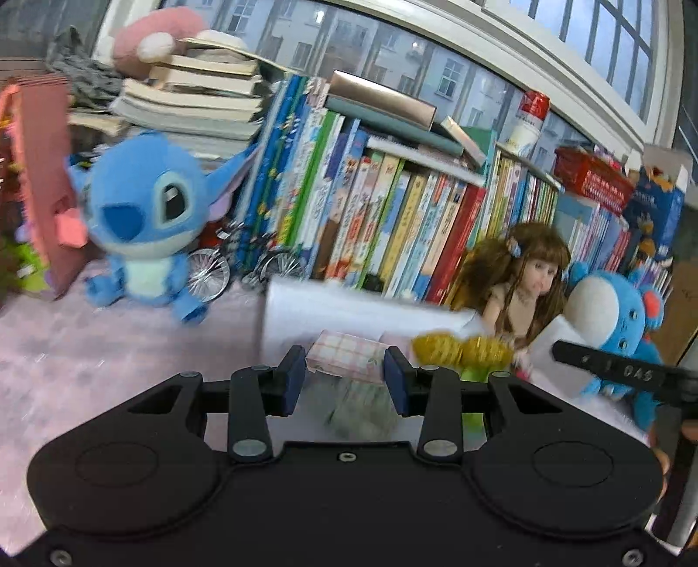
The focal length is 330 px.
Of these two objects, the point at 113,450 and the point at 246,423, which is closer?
the point at 113,450

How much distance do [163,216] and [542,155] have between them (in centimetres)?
88.8

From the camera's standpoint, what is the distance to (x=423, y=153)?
1.476 feet

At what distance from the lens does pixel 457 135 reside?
1.461ft

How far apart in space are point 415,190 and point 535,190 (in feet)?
0.89

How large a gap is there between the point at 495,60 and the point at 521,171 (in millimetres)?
267

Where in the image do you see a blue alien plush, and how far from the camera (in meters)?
(144, 227), 0.250 meters

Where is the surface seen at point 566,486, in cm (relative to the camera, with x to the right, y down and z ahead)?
(4.0, 3.9, 4.0)

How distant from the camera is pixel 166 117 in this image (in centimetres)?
31.5

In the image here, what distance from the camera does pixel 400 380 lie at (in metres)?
0.11

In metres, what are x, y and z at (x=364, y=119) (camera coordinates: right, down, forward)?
(0.024, -0.214, 0.415)

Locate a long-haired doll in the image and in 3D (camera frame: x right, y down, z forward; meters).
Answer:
(524, 279), at (0.266, 0.007, 0.439)

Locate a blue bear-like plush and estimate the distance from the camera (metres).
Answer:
[620, 323], 0.428 metres

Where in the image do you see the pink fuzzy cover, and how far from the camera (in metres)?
[87,371], 0.209 metres

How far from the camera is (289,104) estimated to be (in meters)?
0.36

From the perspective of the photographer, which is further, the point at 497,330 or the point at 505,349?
the point at 497,330

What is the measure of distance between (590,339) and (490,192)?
331mm

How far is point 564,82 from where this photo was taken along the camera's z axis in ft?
1.79

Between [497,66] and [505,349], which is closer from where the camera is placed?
[505,349]

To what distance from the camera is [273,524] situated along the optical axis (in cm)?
4.0

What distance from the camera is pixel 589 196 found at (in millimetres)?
556
